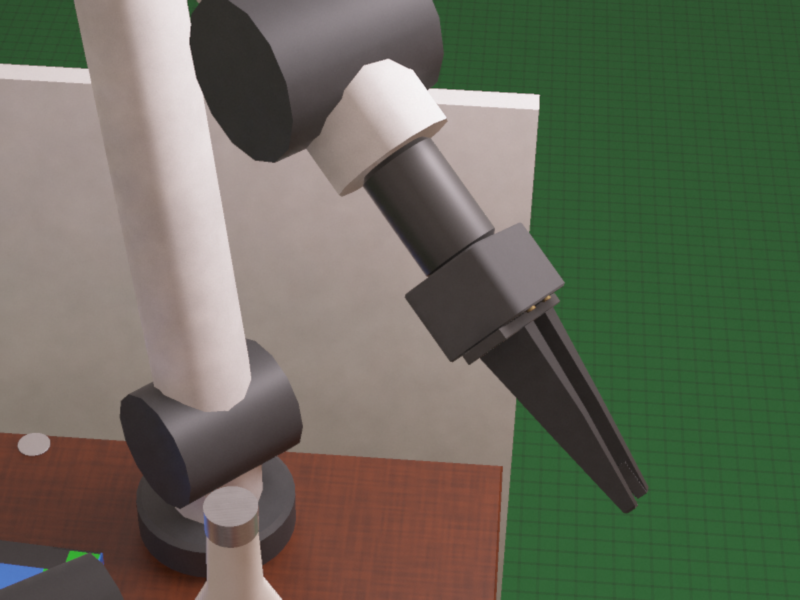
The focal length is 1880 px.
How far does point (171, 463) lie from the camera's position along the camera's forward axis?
131.4 cm

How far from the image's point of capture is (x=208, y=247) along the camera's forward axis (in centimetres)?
125.0

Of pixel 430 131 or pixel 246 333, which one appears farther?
pixel 246 333

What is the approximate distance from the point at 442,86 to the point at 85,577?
8.786ft

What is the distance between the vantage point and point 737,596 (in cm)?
240.5

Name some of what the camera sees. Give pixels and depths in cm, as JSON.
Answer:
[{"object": "coin", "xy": [34, 444], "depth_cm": 148.0}]

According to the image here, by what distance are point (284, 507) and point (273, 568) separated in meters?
0.046

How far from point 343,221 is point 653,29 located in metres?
2.001

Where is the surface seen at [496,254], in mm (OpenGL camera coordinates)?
(48, 23, -932)

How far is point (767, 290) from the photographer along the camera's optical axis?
2.870 metres

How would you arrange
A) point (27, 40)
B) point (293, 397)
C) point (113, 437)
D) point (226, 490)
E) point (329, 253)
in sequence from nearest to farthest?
point (226, 490) → point (293, 397) → point (329, 253) → point (113, 437) → point (27, 40)

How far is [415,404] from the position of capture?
65.73 inches

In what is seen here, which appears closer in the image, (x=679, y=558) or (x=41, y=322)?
(x=41, y=322)

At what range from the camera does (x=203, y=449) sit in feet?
4.272

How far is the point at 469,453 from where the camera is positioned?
1704mm

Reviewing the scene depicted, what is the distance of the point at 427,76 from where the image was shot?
3.213 feet

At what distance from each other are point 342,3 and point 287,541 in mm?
570

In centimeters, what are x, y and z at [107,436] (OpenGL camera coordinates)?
(-26.8, -12.5, -172.6)
